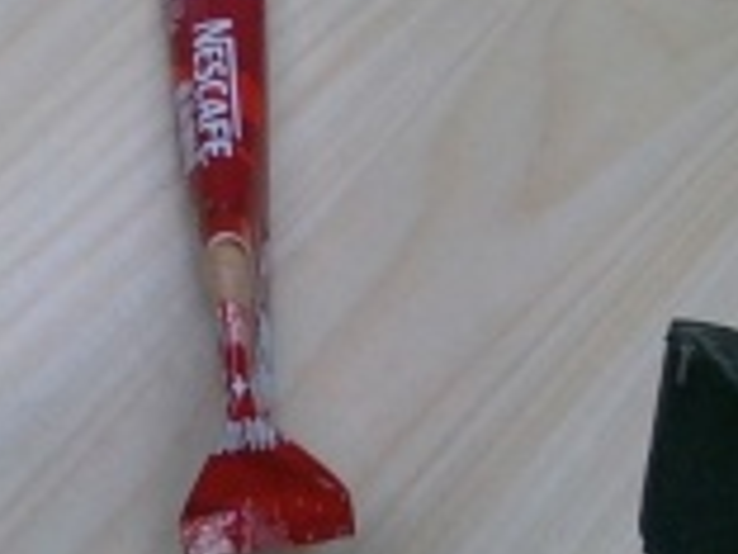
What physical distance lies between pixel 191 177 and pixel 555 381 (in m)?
0.079

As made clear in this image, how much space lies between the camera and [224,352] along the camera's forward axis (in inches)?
6.82

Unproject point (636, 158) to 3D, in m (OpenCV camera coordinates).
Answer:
(0.054, -0.024, 0.227)

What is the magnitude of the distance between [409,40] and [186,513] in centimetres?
12.3

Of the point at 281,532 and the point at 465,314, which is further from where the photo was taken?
the point at 465,314

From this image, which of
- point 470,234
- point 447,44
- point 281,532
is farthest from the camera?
point 447,44

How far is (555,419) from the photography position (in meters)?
0.194

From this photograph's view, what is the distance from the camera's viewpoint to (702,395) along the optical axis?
3.83 inches

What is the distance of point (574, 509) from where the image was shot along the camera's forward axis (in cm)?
18.5

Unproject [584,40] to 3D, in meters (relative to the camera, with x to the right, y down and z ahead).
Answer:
(0.047, -0.052, 0.242)

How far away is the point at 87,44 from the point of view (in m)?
0.221

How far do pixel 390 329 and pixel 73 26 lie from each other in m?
0.099

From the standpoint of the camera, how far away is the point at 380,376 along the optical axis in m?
0.192

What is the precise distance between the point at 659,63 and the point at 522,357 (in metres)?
0.083

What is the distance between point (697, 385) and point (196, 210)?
0.383 ft

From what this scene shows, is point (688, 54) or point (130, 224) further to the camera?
point (688, 54)

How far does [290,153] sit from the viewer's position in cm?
21.4

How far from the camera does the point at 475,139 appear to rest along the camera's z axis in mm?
223

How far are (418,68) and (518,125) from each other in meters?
0.025

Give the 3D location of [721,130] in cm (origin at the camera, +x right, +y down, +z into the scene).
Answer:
(7.4, -3.1, 23.5)

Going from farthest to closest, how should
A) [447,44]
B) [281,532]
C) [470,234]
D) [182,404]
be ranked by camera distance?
[447,44]
[470,234]
[182,404]
[281,532]

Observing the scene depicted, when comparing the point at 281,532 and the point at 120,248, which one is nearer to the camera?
the point at 281,532

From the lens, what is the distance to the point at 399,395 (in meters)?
0.191
